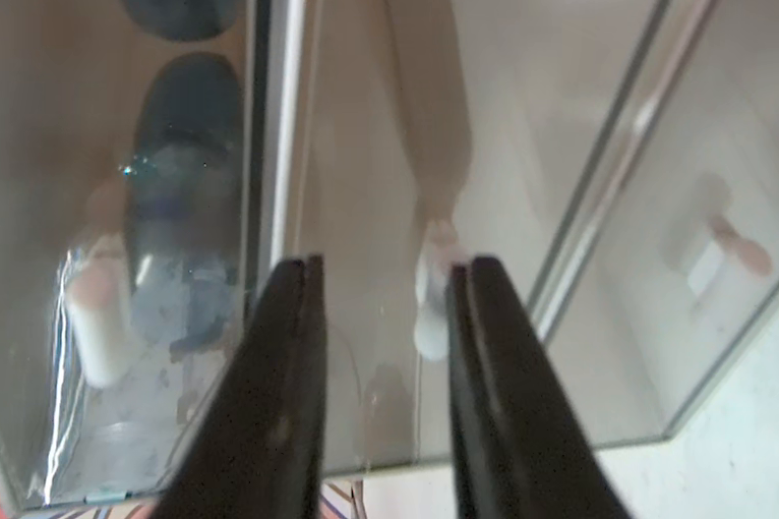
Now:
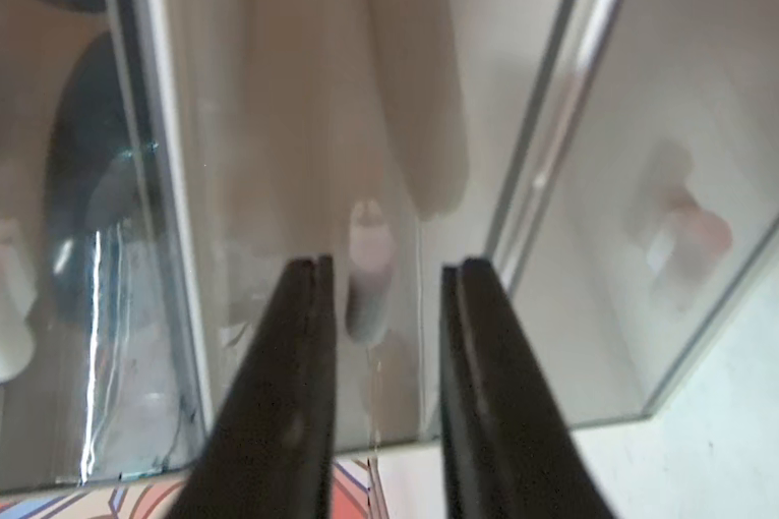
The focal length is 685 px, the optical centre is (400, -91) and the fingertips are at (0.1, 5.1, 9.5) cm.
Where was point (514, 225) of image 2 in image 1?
[564, 259]
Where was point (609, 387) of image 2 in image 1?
[630, 410]
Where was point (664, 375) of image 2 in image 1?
[687, 397]
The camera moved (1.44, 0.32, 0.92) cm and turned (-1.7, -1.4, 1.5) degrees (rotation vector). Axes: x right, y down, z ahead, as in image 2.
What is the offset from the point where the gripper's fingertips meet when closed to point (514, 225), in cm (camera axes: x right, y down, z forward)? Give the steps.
In image 1: (564, 259)
Lens distortion: small
Without the rotation = (564, 259) rotated by (1.7, 1.4, -1.5) degrees = (588, 231)
Parallax in x = 588 − 514 = 74 px
Pixels from centre = 588 − 400 = 188 px
Depth = (focal length × move right − pixels from centre × move ahead) / parallax = (685 × 1.44 − 188 × 0.92) / 74 = (986.4 − 172.96) / 74 = 813.44 / 74 = 11.0 cm
Right of the camera ≈ 1.8 cm
Down from the camera ≈ 4.7 cm
Offset = (right, down, depth) − fingertips = (1.8, 4.7, 11.0) − (0.1, 5.1, 9.5) = (1.7, -0.4, 1.5) cm
Is that point where the fingertips would close? maybe
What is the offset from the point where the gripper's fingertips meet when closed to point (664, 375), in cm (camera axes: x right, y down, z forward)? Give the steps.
In image 1: (687, 397)
Lens distortion: small
Without the rotation = (687, 397) rotated by (1.7, 1.4, -1.5) degrees = (713, 364)
Parallax in x = 713 − 664 = 49 px
Pixels from centre = 713 − 400 = 313 px
Depth = (focal length × move right − pixels from centre × move ahead) / parallax = (685 × 1.44 − 313 × 0.92) / 49 = (986.4 − 287.96) / 49 = 698.44 / 49 = 14.3 cm
Right of the camera ≈ 5.5 cm
Down from the camera ≈ 9.1 cm
Offset = (right, down, depth) − fingertips = (5.5, 9.1, 14.3) − (0.1, 5.1, 9.5) = (5.4, 4.0, 4.8) cm
Is that point where the fingertips would close? no
